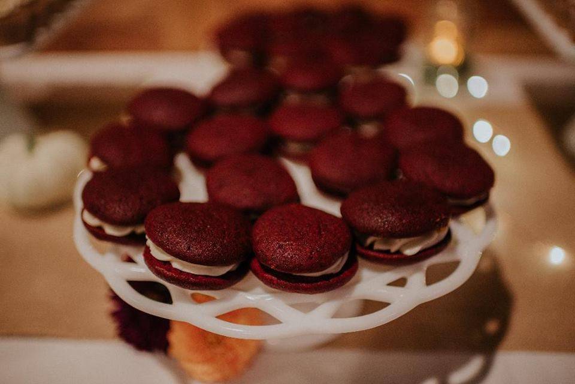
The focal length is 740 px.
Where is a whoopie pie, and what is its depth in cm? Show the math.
Position in the image: (397, 221)
Edges: (342, 216), (448, 227)
Apparent size = sqrt((448 - 342)**2 + (227 - 216)**2) = 107 px
True size ~ 6.7 cm
Depth = focal length * true size / apparent size = 740 * 6.7 / 107 = 46.3 cm
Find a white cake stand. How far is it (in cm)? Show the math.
Position in the image: (283, 303)
Edges: (79, 252), (463, 282)
Apparent size = sqrt((463 - 79)**2 + (282 - 252)**2) = 385 px
True size ~ 23.0 cm
Depth = focal length * true size / apparent size = 740 * 23.0 / 385 = 44.2 cm
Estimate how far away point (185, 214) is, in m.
0.46
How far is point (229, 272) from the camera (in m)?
0.45
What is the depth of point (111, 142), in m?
0.54
